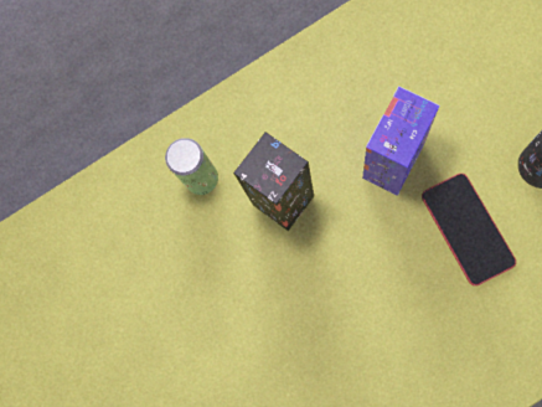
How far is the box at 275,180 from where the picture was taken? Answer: Approximately 88.2 cm.
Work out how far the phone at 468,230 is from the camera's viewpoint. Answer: Approximately 104.5 cm.
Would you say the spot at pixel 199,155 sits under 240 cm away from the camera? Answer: Yes.
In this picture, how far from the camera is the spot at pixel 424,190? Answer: Approximately 106.4 cm.
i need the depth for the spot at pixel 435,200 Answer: Approximately 105.8 cm.
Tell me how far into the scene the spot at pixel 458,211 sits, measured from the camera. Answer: Approximately 105.2 cm.
